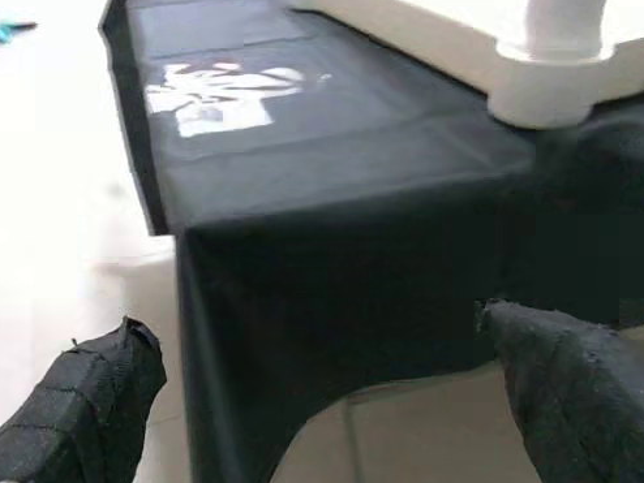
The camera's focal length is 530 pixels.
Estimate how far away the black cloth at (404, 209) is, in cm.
24.1
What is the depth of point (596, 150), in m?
0.245
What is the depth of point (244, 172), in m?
0.253
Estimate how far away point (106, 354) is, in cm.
8.4
